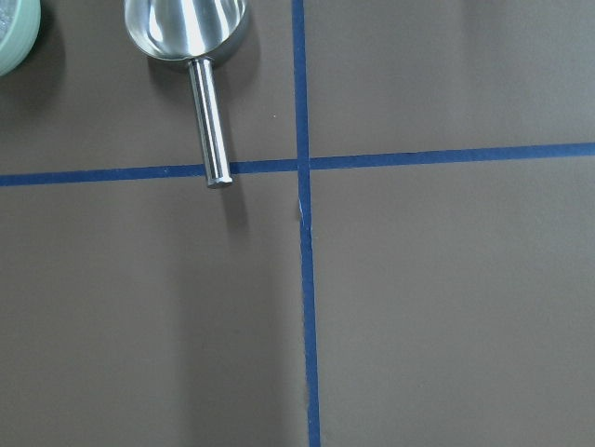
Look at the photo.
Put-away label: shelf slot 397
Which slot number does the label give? Slot 397
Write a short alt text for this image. Metal utensil on blue-lined grey surface
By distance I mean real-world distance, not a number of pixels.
How far would I have to move to get from point (552, 382) to point (66, 341) in a straight line? Roughly is fine. about 411 mm
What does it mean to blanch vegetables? Boil briefly, then cool quickly
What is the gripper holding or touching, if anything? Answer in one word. Nothing
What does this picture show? A shiny metal scoop with a straight handle lies on a grey surface crossed by blue lines, with the edge of a pale round object in the top left corner.
Estimate how far the steel scoop @ (186, 23) lies from point (241, 320) in the physical scene. Roughly is fine. about 245 mm
